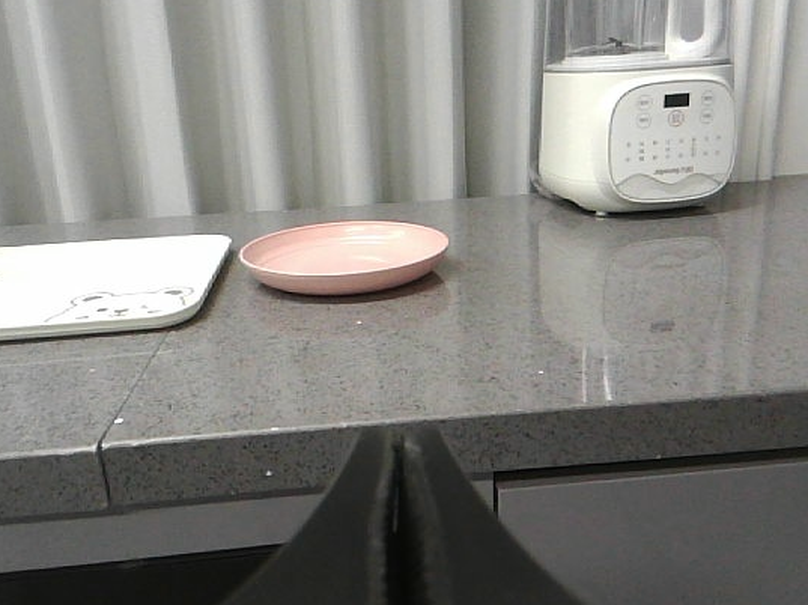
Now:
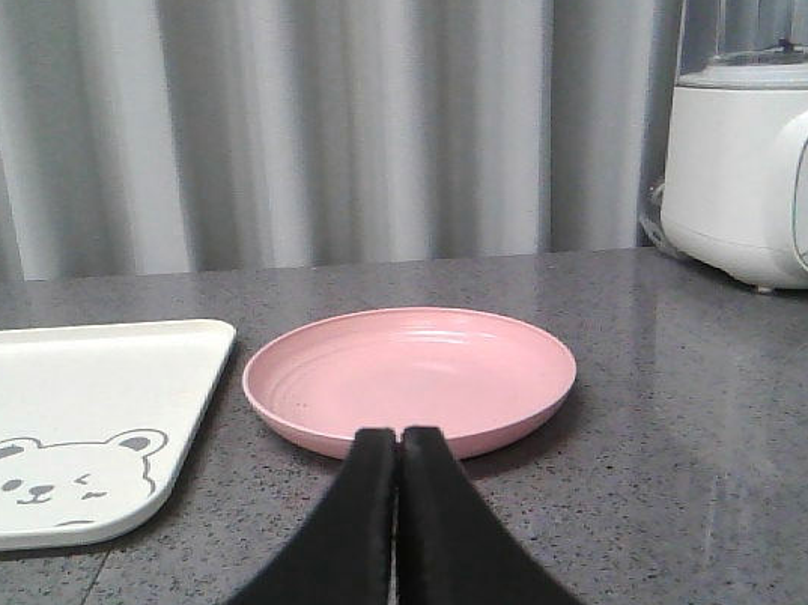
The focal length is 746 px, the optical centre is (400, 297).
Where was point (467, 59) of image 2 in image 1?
[397, 53]
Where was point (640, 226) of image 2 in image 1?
[529, 178]
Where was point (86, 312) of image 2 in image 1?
[119, 237]
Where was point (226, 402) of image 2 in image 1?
[228, 276]
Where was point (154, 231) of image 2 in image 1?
[163, 184]
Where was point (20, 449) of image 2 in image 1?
[101, 297]
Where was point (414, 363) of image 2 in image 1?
[351, 253]
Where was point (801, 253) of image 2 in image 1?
[616, 184]
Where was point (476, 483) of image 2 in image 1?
[381, 301]
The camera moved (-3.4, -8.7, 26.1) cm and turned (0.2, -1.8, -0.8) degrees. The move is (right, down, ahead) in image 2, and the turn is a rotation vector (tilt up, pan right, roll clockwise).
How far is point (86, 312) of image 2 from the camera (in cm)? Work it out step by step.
Same point in image 1: (119, 237)
Lens distortion: small
Corrected for the turn = (119, 237) rotated by (-0.2, 1.8, 0.8) degrees = (146, 237)
Parallax in y = 237 - 312 = -75 px
Pixels from centre = 237 - 297 = -60 px
Depth = (focal length * move down - pixels from centre * move ahead) / parallax = (746 * (-8.7) - (-60) * 26.1) / (-75) = (-6490.2 - (-1566)) / (-75) = -4924.2 / (-75) = 65.7 cm
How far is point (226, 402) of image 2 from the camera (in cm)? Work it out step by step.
Same point in image 1: (228, 276)
Lens distortion: small
Corrected for the turn = (228, 276) rotated by (-0.2, 1.8, 0.8) degrees = (253, 277)
Parallax in y = 277 - 402 = -125 px
Pixels from centre = 277 - 297 = -20 px
Depth = (focal length * move down - pixels from centre * move ahead) / parallax = (746 * (-8.7) - (-20) * 26.1) / (-125) = (-6490.2 - (-522)) / (-125) = -5968.2 / (-125) = 47.7 cm
